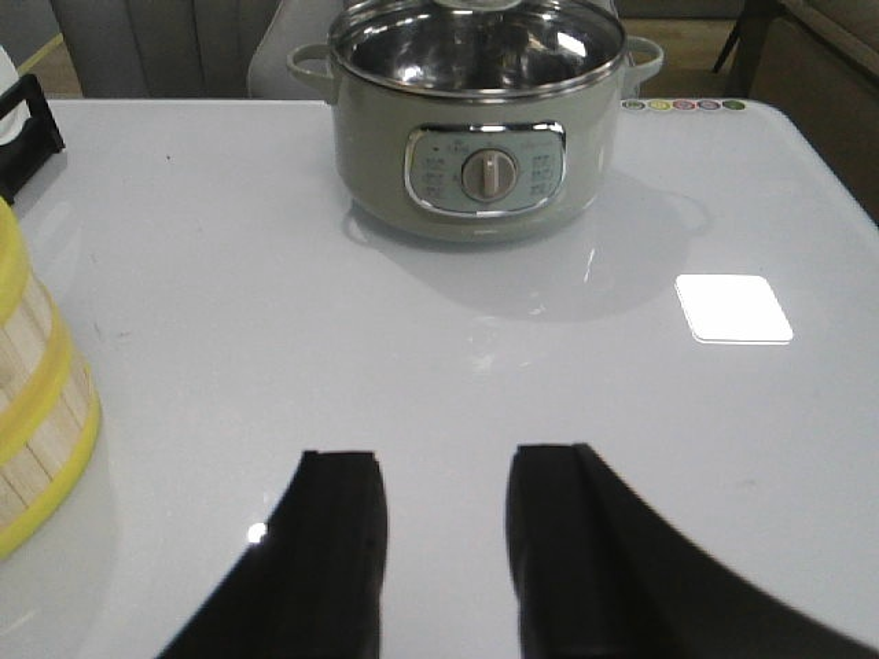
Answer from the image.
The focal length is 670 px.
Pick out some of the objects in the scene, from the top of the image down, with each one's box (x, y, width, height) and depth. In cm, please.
- gray chair: [51, 0, 229, 97], 134.4 cm
- black plastic object: [0, 74, 65, 131], 66.7 cm
- yellow wooden bucket: [0, 199, 100, 358], 37.2 cm
- black plastic object: [507, 445, 372, 214], 8.5 cm
- black plastic object: [161, 452, 226, 207], 8.0 cm

